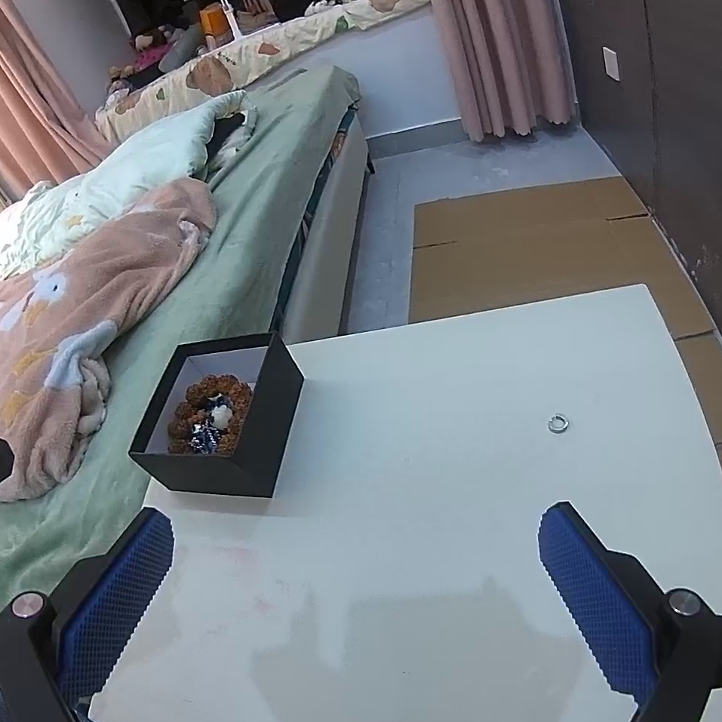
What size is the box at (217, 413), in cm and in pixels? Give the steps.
Physical size ≈ 13.8 cm
Endpoints: (195, 493), (239, 336)
Size in pixels = √((239 - 195)² + (493 - 336)²) = 163 px
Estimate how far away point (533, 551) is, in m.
0.252
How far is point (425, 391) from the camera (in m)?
0.361
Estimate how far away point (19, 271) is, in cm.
96.7
